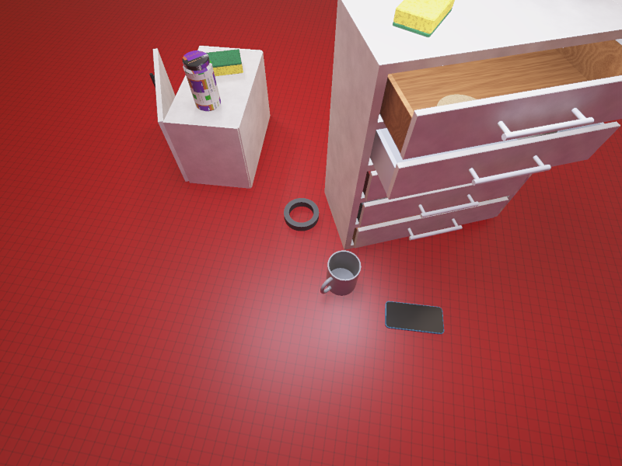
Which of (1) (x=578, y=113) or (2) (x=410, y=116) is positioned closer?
(2) (x=410, y=116)

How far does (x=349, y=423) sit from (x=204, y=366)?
14.58 inches

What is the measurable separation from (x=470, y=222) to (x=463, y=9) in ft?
2.004

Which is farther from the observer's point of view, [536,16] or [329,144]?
[329,144]

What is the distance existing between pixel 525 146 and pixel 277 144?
2.657 feet

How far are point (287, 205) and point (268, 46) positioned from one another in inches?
35.12

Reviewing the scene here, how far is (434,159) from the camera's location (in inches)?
23.98

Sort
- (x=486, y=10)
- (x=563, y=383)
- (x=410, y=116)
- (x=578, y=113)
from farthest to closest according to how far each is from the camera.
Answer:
(x=563, y=383)
(x=486, y=10)
(x=578, y=113)
(x=410, y=116)

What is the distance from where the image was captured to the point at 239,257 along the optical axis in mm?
1012

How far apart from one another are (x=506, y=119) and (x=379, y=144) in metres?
0.211

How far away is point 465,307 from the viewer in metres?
0.940

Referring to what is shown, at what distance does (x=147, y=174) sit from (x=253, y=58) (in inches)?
20.14

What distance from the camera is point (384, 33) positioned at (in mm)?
573

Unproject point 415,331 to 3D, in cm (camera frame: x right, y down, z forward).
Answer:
(26.9, 25.3, 90.1)

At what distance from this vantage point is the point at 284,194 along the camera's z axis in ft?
3.713

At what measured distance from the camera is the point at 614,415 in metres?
0.809

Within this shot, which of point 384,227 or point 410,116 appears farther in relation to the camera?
point 384,227

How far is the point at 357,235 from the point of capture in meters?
0.956

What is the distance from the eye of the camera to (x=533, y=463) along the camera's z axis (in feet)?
2.490

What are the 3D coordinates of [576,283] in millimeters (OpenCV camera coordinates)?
(744, 140, 980)

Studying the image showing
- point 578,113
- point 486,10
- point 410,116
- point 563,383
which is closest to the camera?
point 410,116

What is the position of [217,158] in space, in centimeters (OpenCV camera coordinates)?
(-27.7, -22.2, 103.5)

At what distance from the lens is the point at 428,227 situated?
39.88 inches
